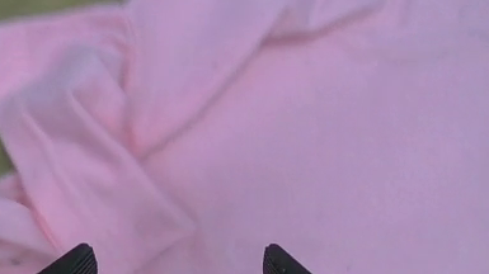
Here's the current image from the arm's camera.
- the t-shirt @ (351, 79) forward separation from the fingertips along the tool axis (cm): 18
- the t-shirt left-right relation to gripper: right
